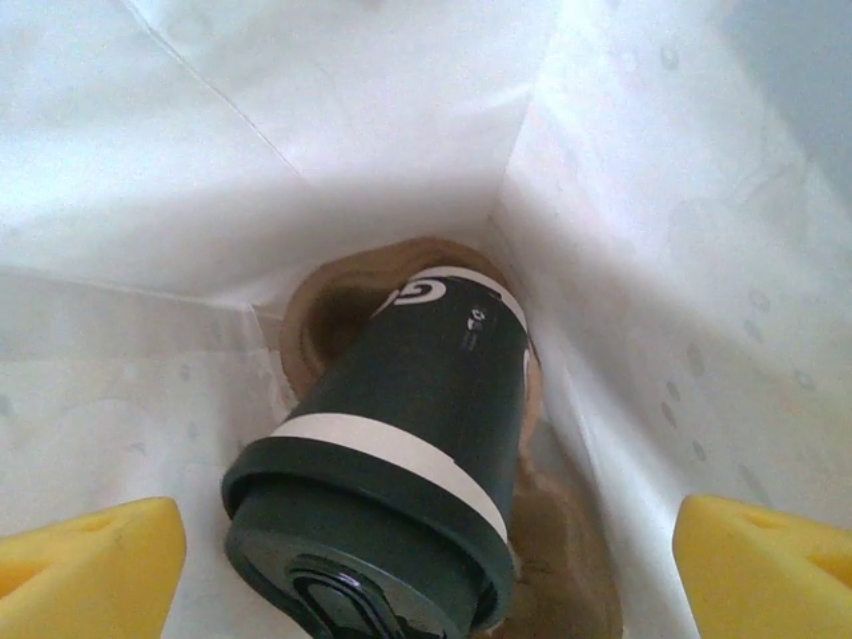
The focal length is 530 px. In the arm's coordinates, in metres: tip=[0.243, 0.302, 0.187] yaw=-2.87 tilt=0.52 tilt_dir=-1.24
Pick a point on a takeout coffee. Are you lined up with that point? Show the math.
Takeout coffee: pixel (401, 441)
Going straight down, the gripper lands at: (433, 484)
Offset right in the image ≈ -0.008 m
Offset up in the image ≈ 0.009 m
Image right, in the arm's axes = (cos(yaw), sin(yaw)) = (cos(-2.87), sin(-2.87)) = (-0.963, -0.268)
Image up, in the arm's axes = (-sin(yaw), cos(yaw)) = (0.268, -0.963)
Move = offset right × image right + offset up × image up = -0.008 × (-0.963, -0.268) + 0.009 × (0.268, -0.963) = (0.010, -0.007) m
New position = tip + move = (0.243, 0.302) + (0.010, -0.007) = (0.253, 0.295) m
Distance to move = √(0.010² + (-0.007)²) = 0.012 m
Lined up (within 0.02 m)? 0.012 < 0.02, so yes
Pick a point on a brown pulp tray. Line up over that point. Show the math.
Brown pulp tray: pixel (573, 574)
Going straight down, the gripper lands at: (433, 484)
Offset right in the image ≈ 0.061 m
Offset up in the image ≈ -0.068 m
Image right, in the arm's axes = (cos(yaw), sin(yaw)) = (cos(-2.87), sin(-2.87)) = (-0.963, -0.268)
Image up, in the arm's axes = (-sin(yaw), cos(yaw)) = (0.268, -0.963)
Move = offset right × image right + offset up × image up = 0.061 × (-0.963, -0.268) + (-0.068) × (0.268, -0.963) = (-0.077, 0.049) m
New position = tip + move = (0.243, 0.302) + (-0.077, 0.049) = (0.166, 0.351) m
Distance to move = √((-0.077)² + 0.049²) = 0.091 m
Already lined up (within 0.02 m)? 0.091 ≥ 0.02, so no
